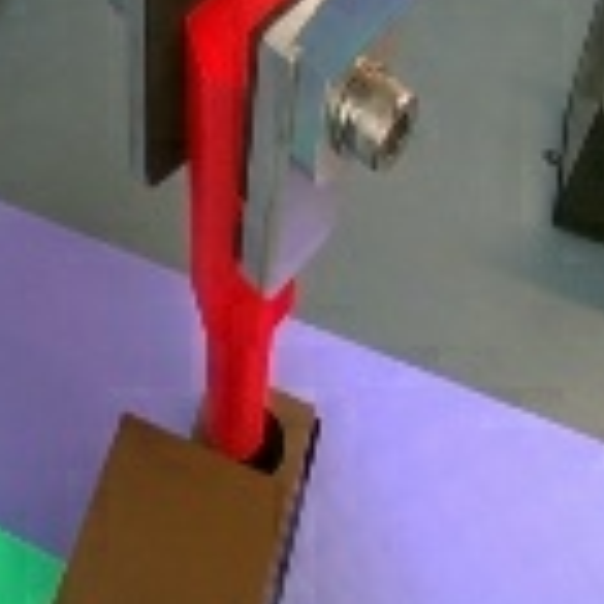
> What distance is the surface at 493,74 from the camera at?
404 mm
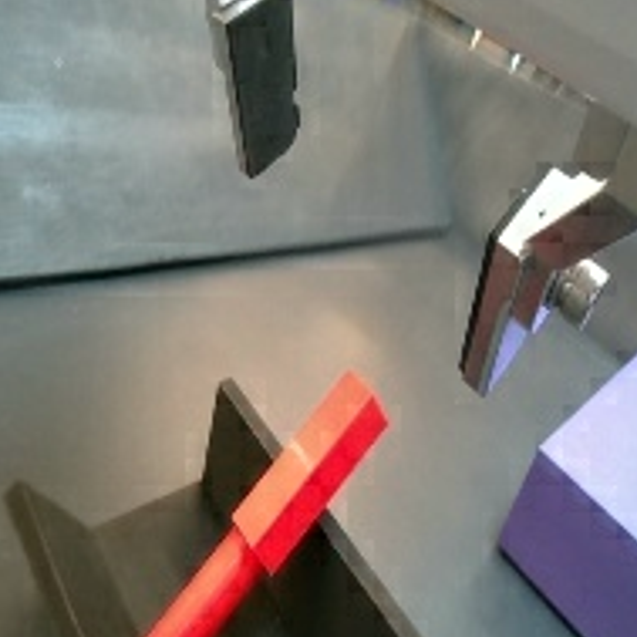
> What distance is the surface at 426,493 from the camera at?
288 mm
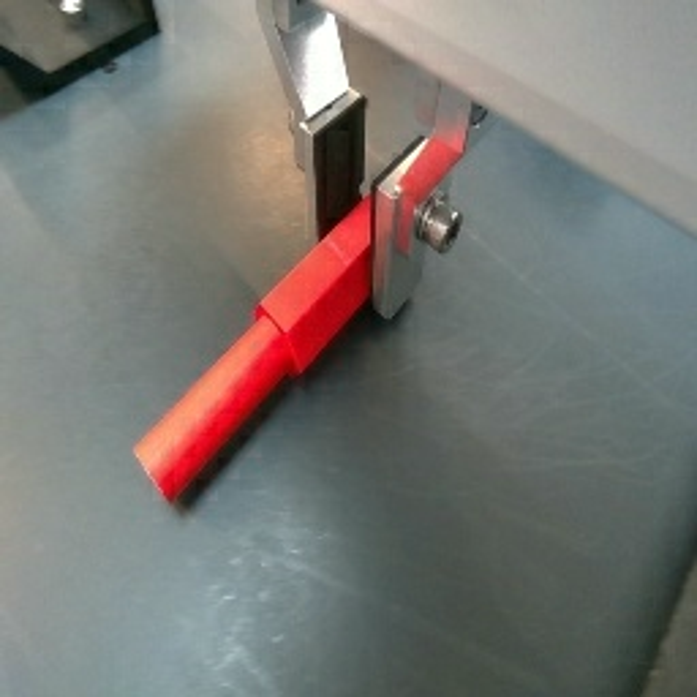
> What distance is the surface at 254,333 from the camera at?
137 mm
